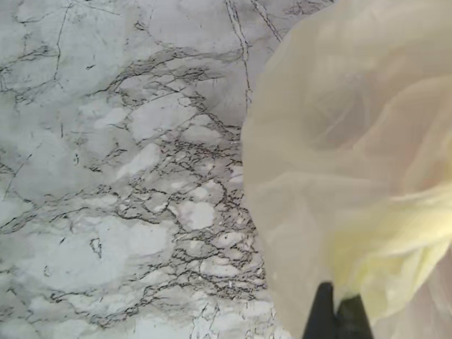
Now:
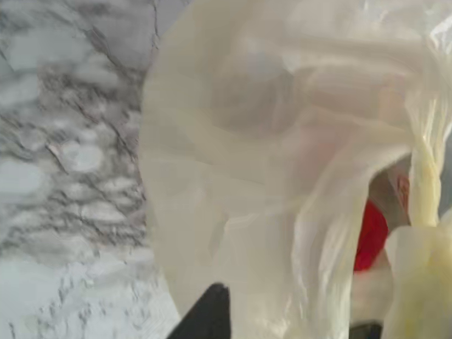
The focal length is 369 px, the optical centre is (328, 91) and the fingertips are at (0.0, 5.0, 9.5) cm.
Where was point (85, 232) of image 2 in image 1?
[205, 288]
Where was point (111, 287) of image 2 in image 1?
out of view
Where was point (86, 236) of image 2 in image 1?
[206, 292]
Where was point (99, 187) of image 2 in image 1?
[213, 242]
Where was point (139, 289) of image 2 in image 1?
out of view
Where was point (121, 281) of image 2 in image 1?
[241, 335]
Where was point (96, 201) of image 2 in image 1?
[212, 257]
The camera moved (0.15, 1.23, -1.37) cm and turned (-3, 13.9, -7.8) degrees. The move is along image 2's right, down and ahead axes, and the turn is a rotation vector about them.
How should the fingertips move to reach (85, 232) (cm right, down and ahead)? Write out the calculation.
In image 1: (205, 288)
Lens distortion: small, but non-square pixels can throw off triangulation
Estimated depth: about 27.9 cm
Right of the camera: about -18.5 cm
Down from the camera: about 10.0 cm
From the fingertips = (right, down, depth) - fingertips = (-18.5, 10.0, 27.9) - (0.0, 5.0, 9.5) = (-18.5, 5.0, 18.4) cm
Between the fingers? no
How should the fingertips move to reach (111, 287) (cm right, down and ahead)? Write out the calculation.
In image 1: out of view, so can't triangulate
Estimated depth: about 27.6 cm
Right of the camera: about -16.4 cm
Down from the camera: about 13.7 cm
From the fingertips = (right, down, depth) - fingertips = (-16.4, 13.7, 27.6) - (0.0, 5.0, 9.5) = (-16.4, 8.7, 18.1) cm
Between the fingers? no
